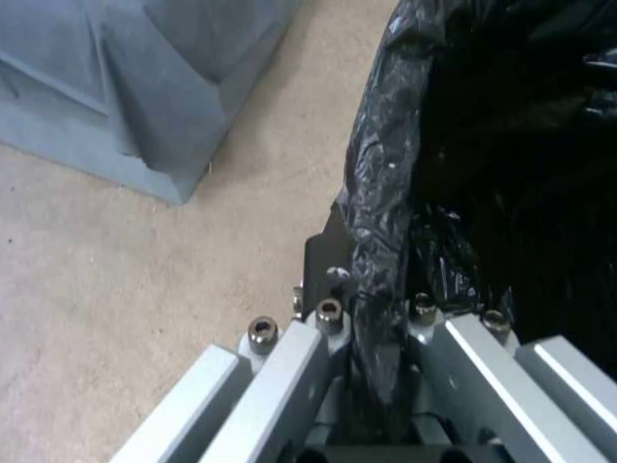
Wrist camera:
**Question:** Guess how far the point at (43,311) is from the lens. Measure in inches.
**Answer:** 21.0 inches.

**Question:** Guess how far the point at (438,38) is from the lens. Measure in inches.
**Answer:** 4.5 inches.

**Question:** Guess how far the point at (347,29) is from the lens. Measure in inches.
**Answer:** 31.4 inches.

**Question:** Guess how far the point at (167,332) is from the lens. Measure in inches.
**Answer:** 19.4 inches.

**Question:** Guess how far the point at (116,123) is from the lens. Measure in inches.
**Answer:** 16.2 inches.

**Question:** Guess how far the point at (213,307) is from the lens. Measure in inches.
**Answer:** 19.8 inches.

